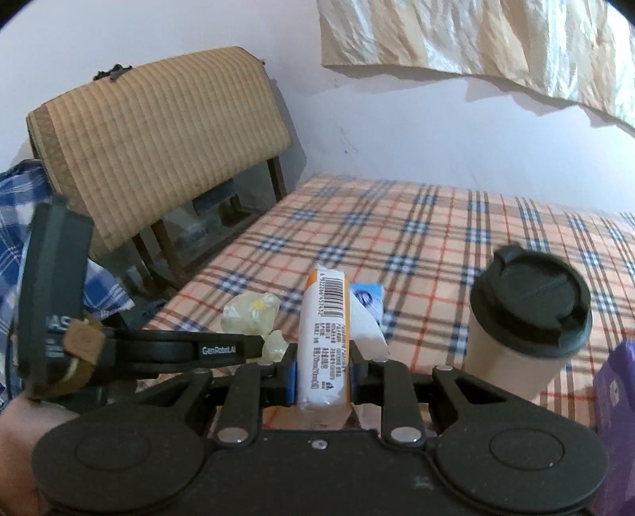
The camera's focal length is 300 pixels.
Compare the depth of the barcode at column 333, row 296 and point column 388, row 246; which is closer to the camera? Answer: The barcode at column 333, row 296 is nearer.
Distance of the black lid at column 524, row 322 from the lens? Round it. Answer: 13 cm, roughly.
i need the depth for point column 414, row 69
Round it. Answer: I'd say 74 cm.
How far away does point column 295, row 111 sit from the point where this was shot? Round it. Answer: I'd estimate 104 cm.
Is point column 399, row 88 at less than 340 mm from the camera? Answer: no
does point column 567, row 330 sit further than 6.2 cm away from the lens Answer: yes
